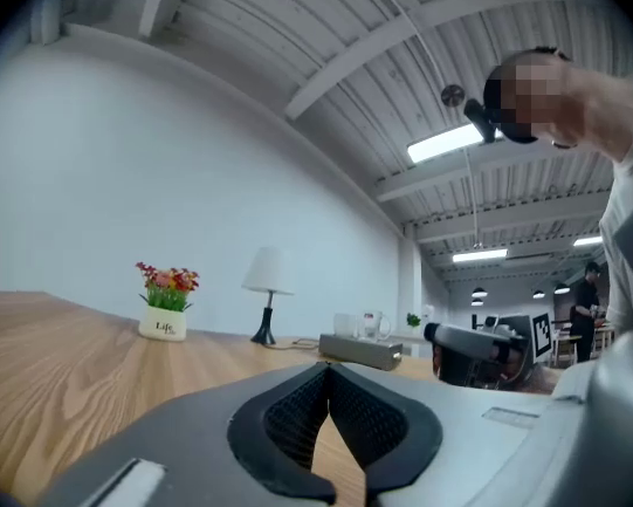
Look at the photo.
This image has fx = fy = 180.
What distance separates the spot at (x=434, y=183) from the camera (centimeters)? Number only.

212

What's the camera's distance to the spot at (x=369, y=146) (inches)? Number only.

84

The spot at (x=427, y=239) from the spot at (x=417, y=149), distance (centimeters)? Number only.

239

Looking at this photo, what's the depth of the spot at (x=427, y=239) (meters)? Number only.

3.32

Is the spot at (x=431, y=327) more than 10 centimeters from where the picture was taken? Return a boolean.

true

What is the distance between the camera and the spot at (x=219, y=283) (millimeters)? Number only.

1085

